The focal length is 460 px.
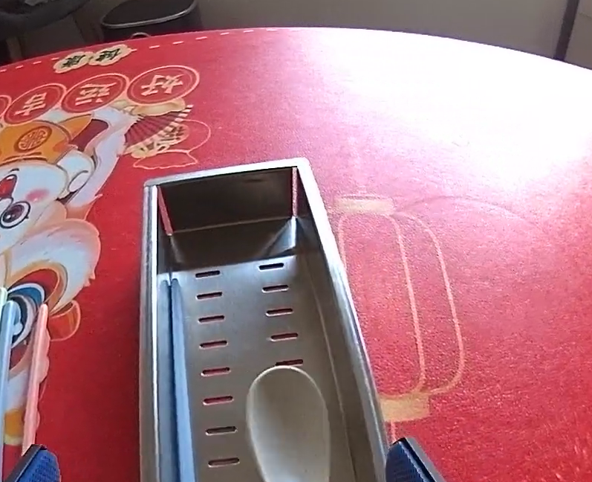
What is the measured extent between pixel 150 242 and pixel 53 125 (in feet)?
0.822

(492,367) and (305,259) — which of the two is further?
(305,259)

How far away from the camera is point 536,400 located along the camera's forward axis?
0.705 ft

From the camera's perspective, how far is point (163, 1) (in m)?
1.027

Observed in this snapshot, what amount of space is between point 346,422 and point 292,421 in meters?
0.026

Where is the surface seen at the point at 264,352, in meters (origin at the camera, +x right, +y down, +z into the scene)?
(-0.016, 0.056, 0.229)

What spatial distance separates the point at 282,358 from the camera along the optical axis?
22.7cm

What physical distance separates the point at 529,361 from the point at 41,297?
0.962 feet

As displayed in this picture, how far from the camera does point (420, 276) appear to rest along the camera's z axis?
0.879ft

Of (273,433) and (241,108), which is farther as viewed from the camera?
(241,108)

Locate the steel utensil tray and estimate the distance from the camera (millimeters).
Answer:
(375, 433), 163 millimeters

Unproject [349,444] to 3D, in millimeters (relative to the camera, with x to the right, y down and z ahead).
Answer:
(27, 92, 197)

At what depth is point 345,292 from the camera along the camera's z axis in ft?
0.681

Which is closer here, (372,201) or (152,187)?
(152,187)

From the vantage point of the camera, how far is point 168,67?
0.453 meters

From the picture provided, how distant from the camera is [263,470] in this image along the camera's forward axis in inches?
7.34

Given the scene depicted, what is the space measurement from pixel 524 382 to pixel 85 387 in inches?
9.36

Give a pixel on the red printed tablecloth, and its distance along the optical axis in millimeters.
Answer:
[561,314], 254 millimeters

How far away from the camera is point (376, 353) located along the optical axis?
9.14 inches
